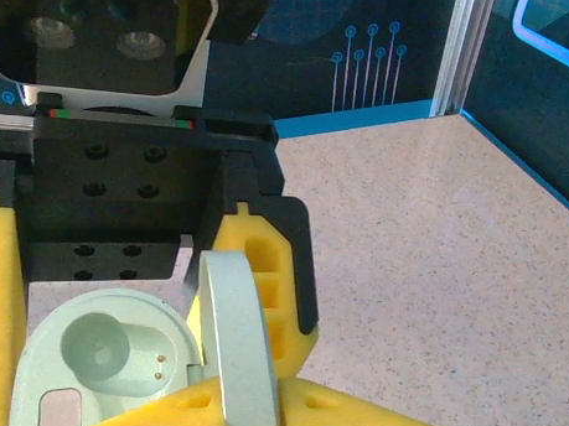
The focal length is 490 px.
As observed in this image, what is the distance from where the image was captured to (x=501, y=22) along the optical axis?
0.759 metres

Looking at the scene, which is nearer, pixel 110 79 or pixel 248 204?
pixel 110 79

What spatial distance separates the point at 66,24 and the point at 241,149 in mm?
65

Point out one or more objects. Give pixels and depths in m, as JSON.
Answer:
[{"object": "open lid", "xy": [243, 390], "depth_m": 0.074}]

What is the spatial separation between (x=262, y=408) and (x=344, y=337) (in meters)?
0.425

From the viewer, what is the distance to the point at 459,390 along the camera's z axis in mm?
442

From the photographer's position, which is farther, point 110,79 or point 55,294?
point 55,294

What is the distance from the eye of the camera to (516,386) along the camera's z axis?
44.7 centimetres

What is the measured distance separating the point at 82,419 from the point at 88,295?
0.086 ft

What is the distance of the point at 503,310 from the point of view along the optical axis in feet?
1.690

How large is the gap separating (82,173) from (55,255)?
0.108 ft

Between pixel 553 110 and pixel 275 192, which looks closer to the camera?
pixel 275 192

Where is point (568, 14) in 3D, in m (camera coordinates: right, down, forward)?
(0.360, -0.253, 0.643)

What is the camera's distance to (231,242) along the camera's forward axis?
12.9cm

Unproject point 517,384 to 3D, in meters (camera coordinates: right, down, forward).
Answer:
(0.211, 0.156, 0.450)

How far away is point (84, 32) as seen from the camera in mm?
91

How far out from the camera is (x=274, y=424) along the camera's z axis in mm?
72

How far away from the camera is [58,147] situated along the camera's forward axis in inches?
4.93
